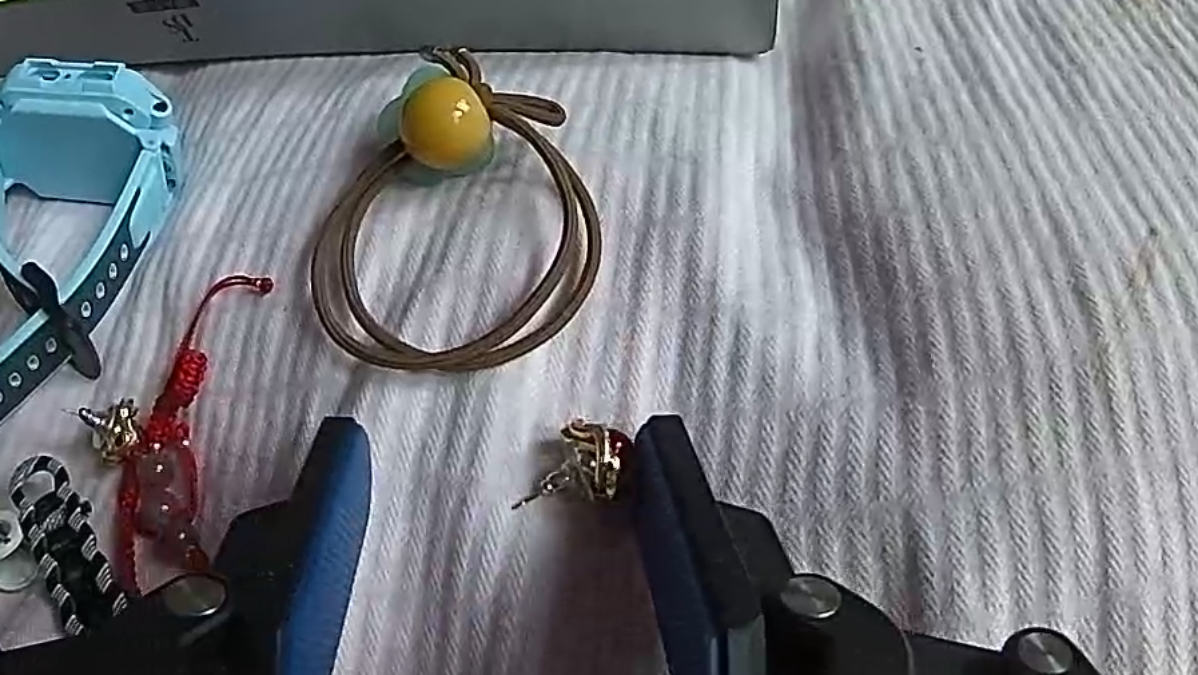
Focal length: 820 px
(1) Does the yellow bead exceed the width that fits between gripper fingers opened to 4 cm? Format: JSON
Solution: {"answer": false}
(2) Using the wrist camera's axes, express the position of the yellow bead near (446, 120) relative to the grey tray near (486, 0) as left/right, up/down and forward/back distances. Use centimetres. Count right and down and forward as positive. Format: JSON
Solution: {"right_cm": -0.7, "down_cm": 3.5, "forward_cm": -3.8}
